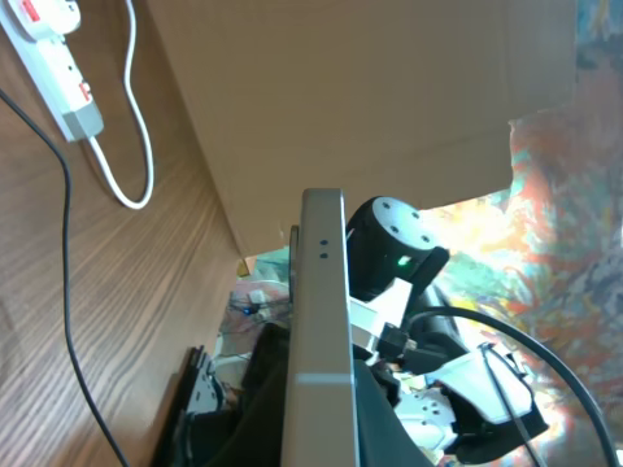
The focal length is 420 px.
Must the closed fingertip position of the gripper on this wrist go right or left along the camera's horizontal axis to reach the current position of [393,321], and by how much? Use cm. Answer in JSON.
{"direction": "right", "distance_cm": 4.3}

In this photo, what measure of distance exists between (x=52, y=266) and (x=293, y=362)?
403mm

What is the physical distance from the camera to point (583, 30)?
6.869 ft

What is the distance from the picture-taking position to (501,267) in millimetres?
2562

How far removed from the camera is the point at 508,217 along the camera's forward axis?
8.015ft

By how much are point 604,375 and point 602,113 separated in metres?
1.854

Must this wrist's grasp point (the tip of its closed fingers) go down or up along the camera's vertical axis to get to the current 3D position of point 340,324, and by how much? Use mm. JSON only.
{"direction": "up", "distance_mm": 17}

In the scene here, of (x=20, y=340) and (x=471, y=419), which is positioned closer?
(x=20, y=340)

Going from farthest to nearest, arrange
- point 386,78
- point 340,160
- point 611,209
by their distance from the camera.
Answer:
point 611,209, point 340,160, point 386,78

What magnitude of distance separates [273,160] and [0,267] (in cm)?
61.6

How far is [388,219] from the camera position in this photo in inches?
11.58

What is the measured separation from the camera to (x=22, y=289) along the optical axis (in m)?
0.355

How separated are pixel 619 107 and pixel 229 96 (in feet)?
7.687

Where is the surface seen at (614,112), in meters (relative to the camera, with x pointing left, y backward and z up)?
(-1.654, -2.238, 0.662)

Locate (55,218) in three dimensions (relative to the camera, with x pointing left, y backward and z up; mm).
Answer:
(250, -413, 15)

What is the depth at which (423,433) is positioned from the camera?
0.482m

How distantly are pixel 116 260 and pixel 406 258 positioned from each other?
0.363 metres

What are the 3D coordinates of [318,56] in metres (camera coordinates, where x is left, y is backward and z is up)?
(-0.014, -0.810, 0.342)

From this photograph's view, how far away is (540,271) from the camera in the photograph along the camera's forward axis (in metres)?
2.582

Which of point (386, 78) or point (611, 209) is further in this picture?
point (611, 209)

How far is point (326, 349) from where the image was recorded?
0.244ft

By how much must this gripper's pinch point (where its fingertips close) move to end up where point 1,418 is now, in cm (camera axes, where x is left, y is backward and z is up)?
(22.9, -21.6, -10.2)

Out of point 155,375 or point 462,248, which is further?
point 462,248

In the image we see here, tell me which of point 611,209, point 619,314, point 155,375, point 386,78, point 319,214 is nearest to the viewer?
point 319,214

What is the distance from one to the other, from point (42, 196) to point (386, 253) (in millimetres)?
333

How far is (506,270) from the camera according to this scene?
256.7 centimetres

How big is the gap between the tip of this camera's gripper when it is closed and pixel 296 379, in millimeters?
27
